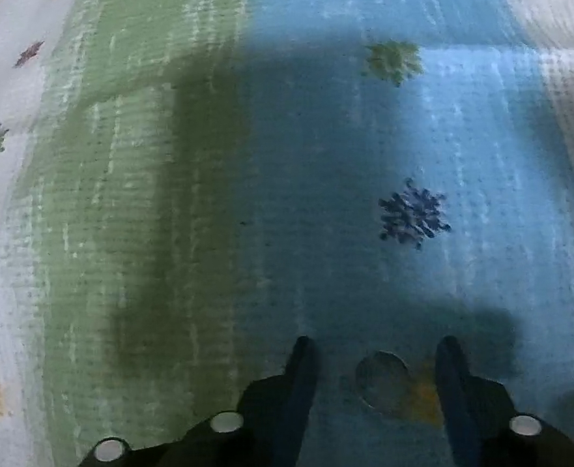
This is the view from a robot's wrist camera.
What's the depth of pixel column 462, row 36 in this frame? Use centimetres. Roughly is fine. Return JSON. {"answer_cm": 13}
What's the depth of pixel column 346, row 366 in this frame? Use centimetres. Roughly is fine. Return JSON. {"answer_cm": 11}
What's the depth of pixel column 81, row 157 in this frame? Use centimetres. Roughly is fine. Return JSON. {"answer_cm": 15}
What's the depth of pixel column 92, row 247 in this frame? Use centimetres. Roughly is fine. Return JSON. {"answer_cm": 13}
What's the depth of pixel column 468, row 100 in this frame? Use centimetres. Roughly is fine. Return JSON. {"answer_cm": 13}
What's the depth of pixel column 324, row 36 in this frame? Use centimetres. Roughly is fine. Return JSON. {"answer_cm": 14}
